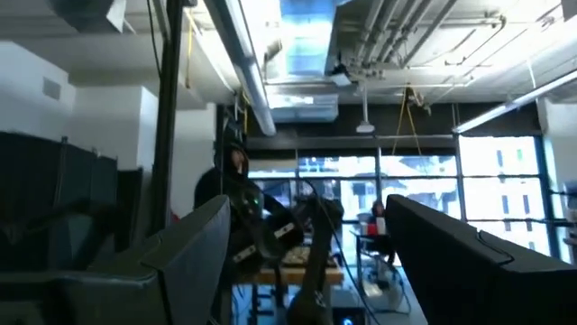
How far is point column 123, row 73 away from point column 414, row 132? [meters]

about 3.36 m

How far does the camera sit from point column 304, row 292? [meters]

about 0.68 m

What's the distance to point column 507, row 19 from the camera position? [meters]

about 2.19 m

